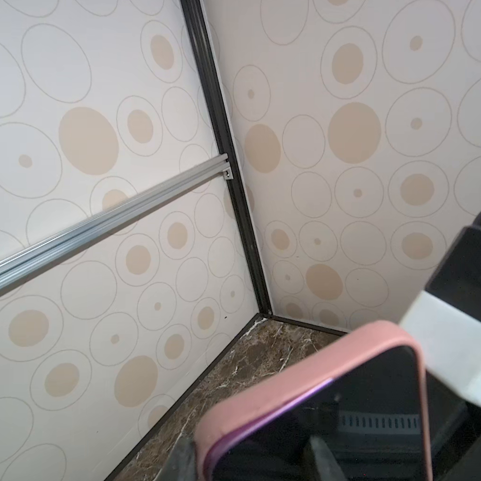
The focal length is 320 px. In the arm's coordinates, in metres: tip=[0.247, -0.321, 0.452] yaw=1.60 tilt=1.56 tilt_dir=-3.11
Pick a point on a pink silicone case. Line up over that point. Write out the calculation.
Pink silicone case: at (245, 411)
Going straight down, the gripper lands at: (246, 458)
Error right in the picture ≈ 0.004 m
Error up in the picture ≈ 0.000 m
Picture right, in the arm's axes = (cos(yaw), sin(yaw)) = (cos(1.60), sin(1.60)) = (-0.029, 1.000)
Picture up, in the arm's axes = (-sin(yaw), cos(yaw)) = (-1.000, -0.029)
Move = error right · picture right + error up · picture up = 0.004 · (-0.029, 1.000) + 0.000 · (-1.000, -0.029) = (0.000, 0.004) m
Goal = tip + move = (0.247, -0.321) + (0.000, 0.004) = (0.247, -0.317) m
Length of the move = √(0.000² + 0.004²) = 0.004 m
Lined up already (within 0.02 m)? 0.004 < 0.02, so yes
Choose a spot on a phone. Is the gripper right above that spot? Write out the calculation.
Phone: at (346, 396)
Going straight down, the gripper lands at: (246, 458)
Error right in the picture ≈ 0.031 m
Error up in the picture ≈ 0.004 m
Picture right, in the arm's axes = (cos(yaw), sin(yaw)) = (cos(1.60), sin(1.60)) = (-0.029, 1.000)
Picture up, in the arm's axes = (-sin(yaw), cos(yaw)) = (-1.000, -0.029)
Move = error right · picture right + error up · picture up = 0.031 · (-0.029, 1.000) + 0.004 · (-1.000, -0.029) = (-0.005, 0.031) m
Goal = tip + move = (0.247, -0.321) + (-0.005, 0.031) = (0.242, -0.290) m
Length of the move = √((-0.005)² + 0.031²) = 0.031 m
Lined up (within 0.02 m)? 0.031 ≥ 0.02, so no
